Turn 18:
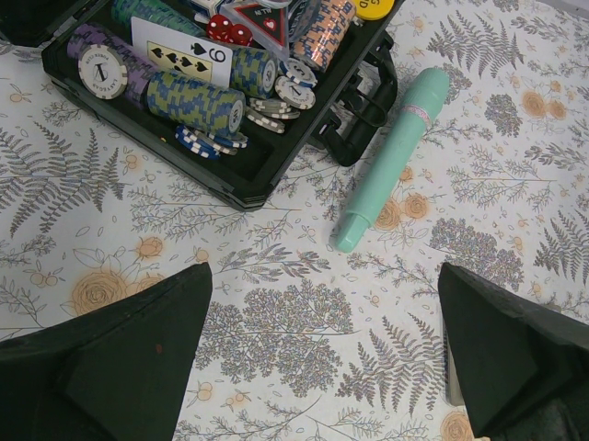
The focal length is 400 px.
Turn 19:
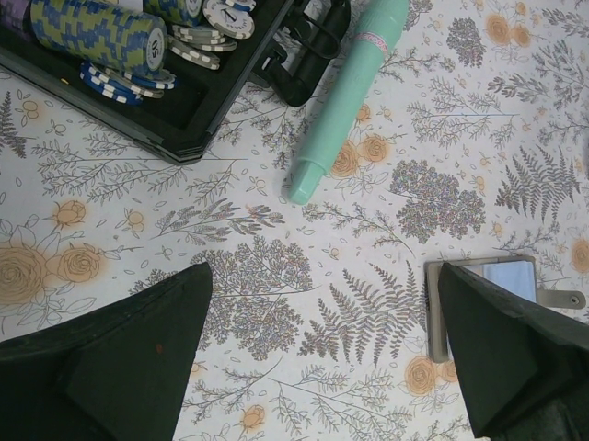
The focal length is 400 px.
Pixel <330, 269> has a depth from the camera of 0.374 metres.
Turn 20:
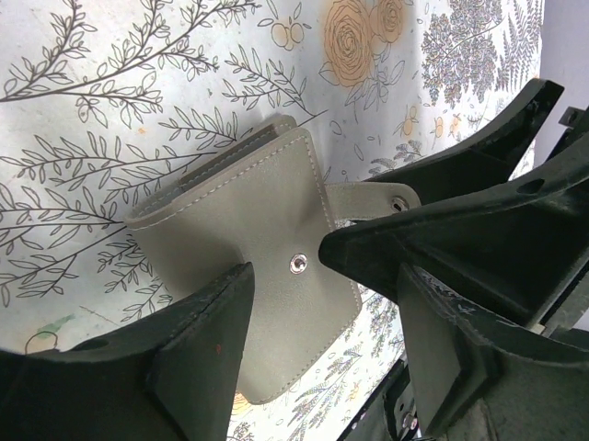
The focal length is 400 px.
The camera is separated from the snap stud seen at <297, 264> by 0.167 metres.
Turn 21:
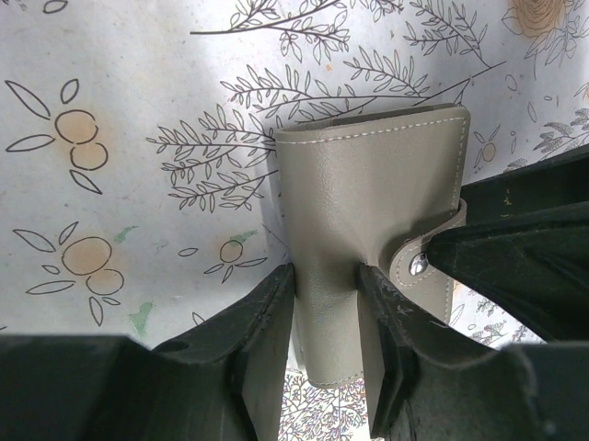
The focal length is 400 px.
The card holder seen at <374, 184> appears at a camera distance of 0.135 metres.
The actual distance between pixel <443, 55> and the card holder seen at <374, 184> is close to 0.068 metres.
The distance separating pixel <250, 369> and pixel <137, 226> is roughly 0.074 metres.
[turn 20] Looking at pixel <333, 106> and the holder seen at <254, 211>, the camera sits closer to the holder seen at <254, 211>.
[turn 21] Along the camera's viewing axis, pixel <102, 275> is 0.125 metres out.
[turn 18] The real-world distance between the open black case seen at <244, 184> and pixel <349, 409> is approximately 0.231 metres.
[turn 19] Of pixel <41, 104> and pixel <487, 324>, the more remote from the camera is pixel <41, 104>.
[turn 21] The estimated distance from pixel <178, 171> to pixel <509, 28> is 0.156 metres.
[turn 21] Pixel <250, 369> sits 0.068 metres from the camera.
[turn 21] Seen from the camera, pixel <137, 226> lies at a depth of 0.125 metres.
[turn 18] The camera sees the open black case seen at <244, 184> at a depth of 0.339 metres.
